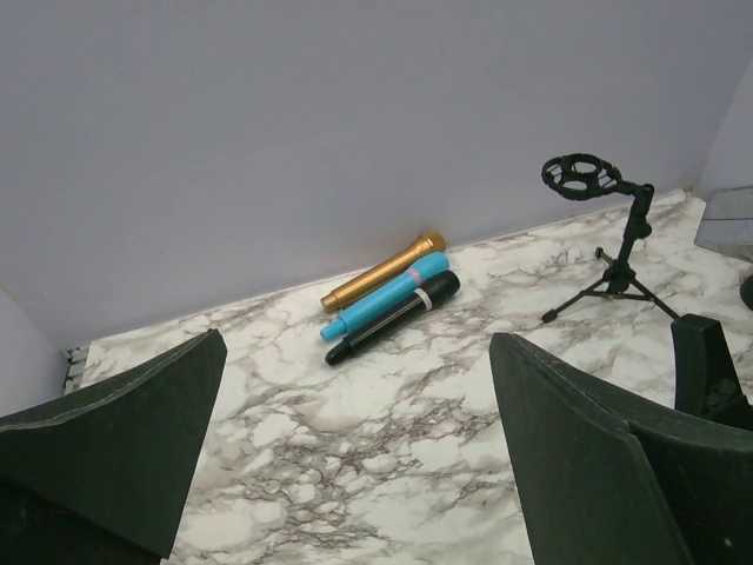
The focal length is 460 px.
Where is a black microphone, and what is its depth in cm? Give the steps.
Pixel: (442, 285)
Edge pixels: (328, 363), (456, 277)
Size in pixels = sqrt((456 - 328)^2 + (363 - 277)^2) = 154 px
Real size ≈ 23.2 cm
Depth = focal length * real size / size in pixels = 460 * 23.2 / 154 = 69.3 cm
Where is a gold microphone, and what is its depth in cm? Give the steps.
Pixel: (427, 244)
Edge pixels: (322, 306), (442, 237)
Size in pixels = sqrt((442 - 322)^2 + (306 - 237)^2) = 138 px
Real size ≈ 23.0 cm
Depth = focal length * real size / size in pixels = 460 * 23.0 / 138 = 76.7 cm
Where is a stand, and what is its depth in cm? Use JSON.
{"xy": [562, 173], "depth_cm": 61.6}
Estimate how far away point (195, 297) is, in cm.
73.7
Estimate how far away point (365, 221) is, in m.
0.738
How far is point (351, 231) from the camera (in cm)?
74.2
